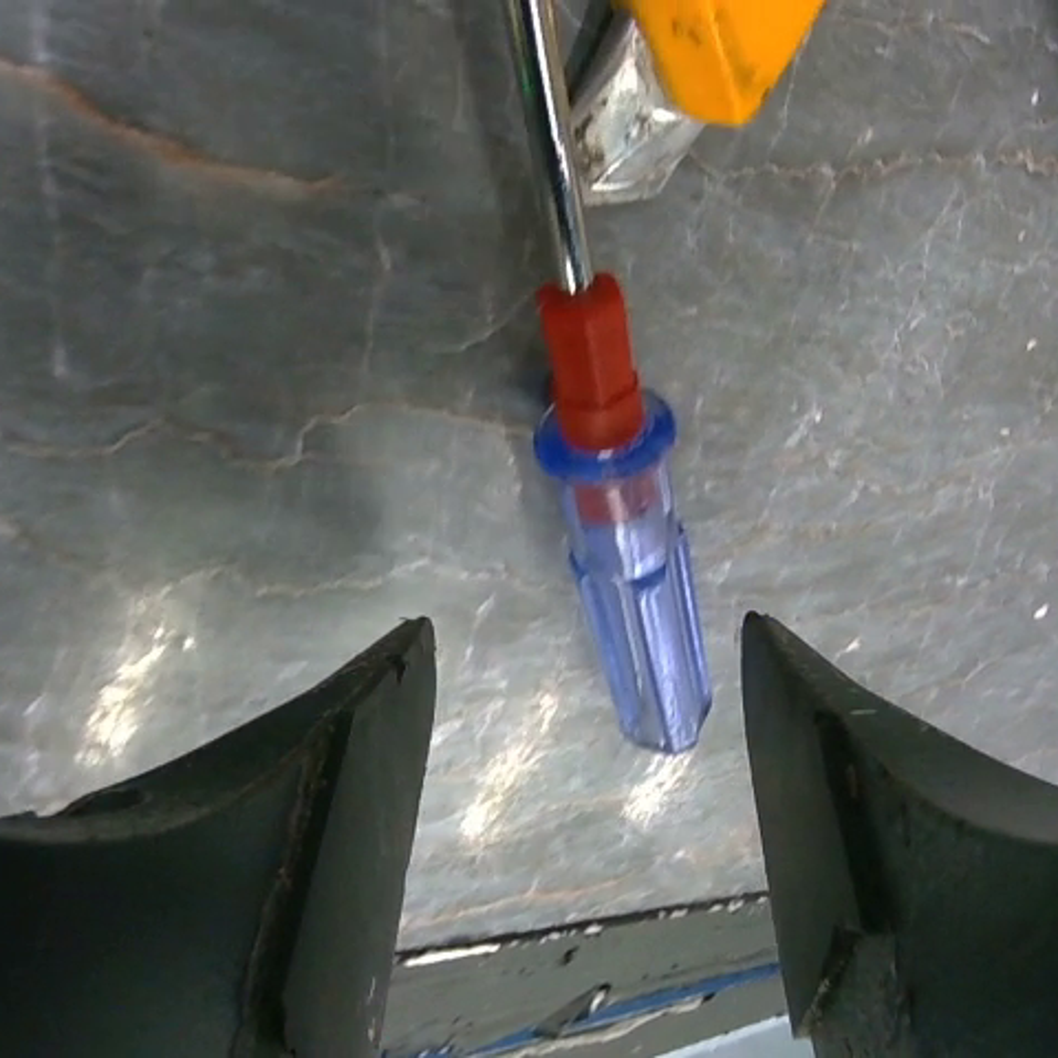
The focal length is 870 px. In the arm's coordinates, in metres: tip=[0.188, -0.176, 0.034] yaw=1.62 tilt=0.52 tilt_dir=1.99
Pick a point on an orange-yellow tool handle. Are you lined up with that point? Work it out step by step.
Orange-yellow tool handle: at (724, 54)
Going straight down, the gripper lands at: (519, 554)
Offset right in the picture ≈ 0.025 m
Offset up in the picture ≈ 0.088 m
Picture right, in the arm's axes = (cos(yaw), sin(yaw)) = (cos(1.62), sin(1.62)) = (-0.049, 0.999)
Picture up, in the arm's axes = (-sin(yaw), cos(yaw)) = (-0.999, -0.049)
Move = offset right · picture right + offset up · picture up = 0.025 · (-0.049, 0.999) + 0.088 · (-0.999, -0.049) = (-0.089, 0.021) m
Target = tip + move = (0.188, -0.176) + (-0.089, 0.021) = (0.099, -0.155) m
Distance to move = √((-0.089)² + 0.021²) = 0.091 m
Lined up (within 0.02 m)? 0.091 ≥ 0.02, so no
